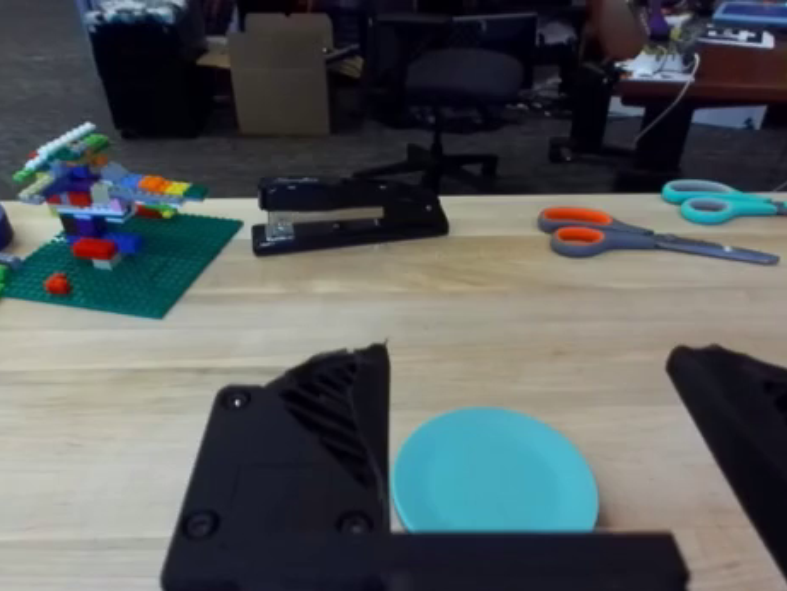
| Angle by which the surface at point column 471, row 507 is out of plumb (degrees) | 88 |
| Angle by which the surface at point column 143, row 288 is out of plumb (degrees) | 89 |
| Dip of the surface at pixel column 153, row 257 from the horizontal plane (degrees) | 1 |
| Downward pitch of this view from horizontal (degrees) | 35 |
